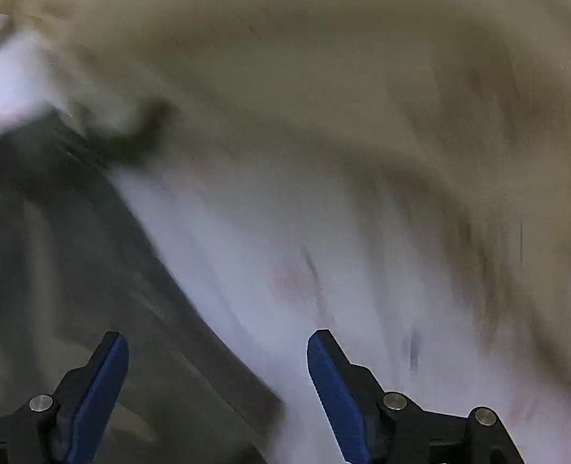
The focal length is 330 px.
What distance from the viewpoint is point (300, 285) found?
0.541ft

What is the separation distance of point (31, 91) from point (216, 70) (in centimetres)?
17.5

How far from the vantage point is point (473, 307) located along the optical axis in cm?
17.1

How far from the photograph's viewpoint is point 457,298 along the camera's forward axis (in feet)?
0.563

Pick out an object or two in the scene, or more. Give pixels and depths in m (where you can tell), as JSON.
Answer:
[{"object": "sheet", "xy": [312, 239], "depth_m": 0.175}, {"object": "cream blanket", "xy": [339, 28]}]

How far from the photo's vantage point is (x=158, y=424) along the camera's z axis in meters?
0.127

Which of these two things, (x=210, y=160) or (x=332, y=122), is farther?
(x=210, y=160)

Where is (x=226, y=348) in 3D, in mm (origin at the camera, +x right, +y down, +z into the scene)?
(-27, 55, 148)

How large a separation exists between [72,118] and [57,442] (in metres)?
0.216

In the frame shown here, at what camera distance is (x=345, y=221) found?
0.597 feet

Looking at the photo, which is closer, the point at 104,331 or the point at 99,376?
the point at 99,376

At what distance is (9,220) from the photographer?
155 millimetres

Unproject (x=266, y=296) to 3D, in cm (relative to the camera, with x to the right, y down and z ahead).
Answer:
(-0.9, 3.1, 16.1)

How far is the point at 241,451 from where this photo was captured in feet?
0.418

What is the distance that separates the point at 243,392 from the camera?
140mm

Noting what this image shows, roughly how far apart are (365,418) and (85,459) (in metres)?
0.067

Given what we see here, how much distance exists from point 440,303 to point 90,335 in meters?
0.188

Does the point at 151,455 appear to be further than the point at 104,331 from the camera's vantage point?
No
